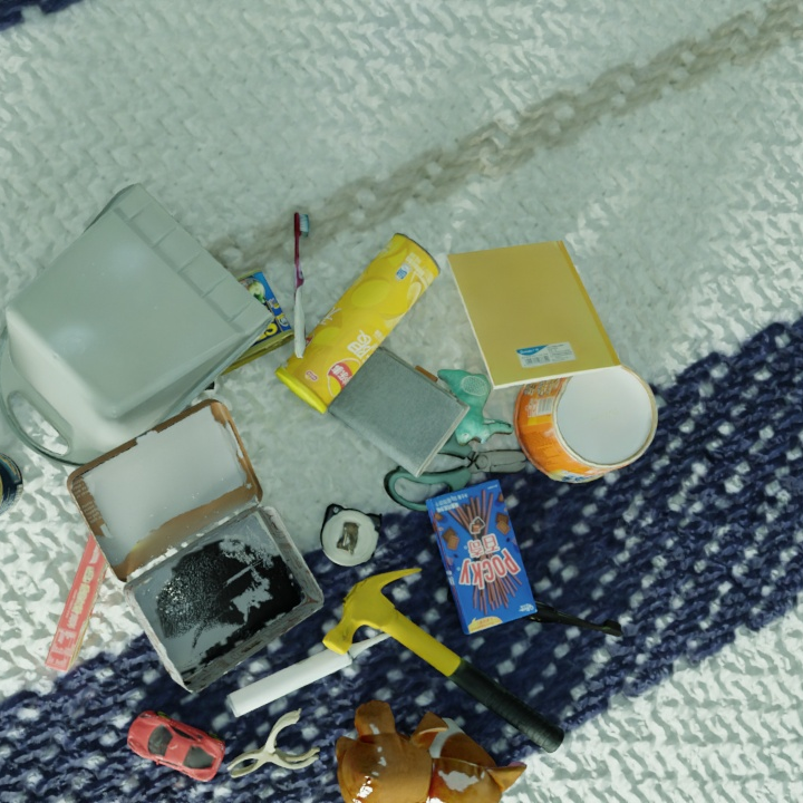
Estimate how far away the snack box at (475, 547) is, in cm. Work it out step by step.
Edges: (460, 489), (501, 623)
Physical size ≈ 15.8 cm
Size in the image = √((501 - 460)² + (623 - 489)²) = 140 px
Focal length ≈ 1020 px
Distance from the camera = focal length × physical size / size in the image = 1020 × 15.8 / 140 = 115.1 cm
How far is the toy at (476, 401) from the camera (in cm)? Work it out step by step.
Edges: (461, 369), (481, 443)
Physical size ≈ 8.8 cm
Size in the image = √((481 - 461)² + (443 - 369)²) = 77 px
Distance from the camera = focal length × physical size / size in the image = 1020 × 8.8 / 77 = 116.6 cm
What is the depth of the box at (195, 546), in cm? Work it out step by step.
Edges: (137, 436), (255, 652)
Physical size ≈ 25.6 cm
Size in the image = √((255 - 137)² + (652 - 436)²) = 246 px
Distance from the camera = focal length × physical size / size in the image = 1020 × 25.6 / 246 = 106.1 cm
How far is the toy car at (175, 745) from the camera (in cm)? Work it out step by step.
Edges: (130, 726), (221, 764)
Physical size ≈ 10.7 cm
Size in the image = √((221 - 130)² + (764 - 726)²) = 99 px
Distance from the camera = focal length × physical size / size in the image = 1020 × 10.7 / 99 = 110.2 cm
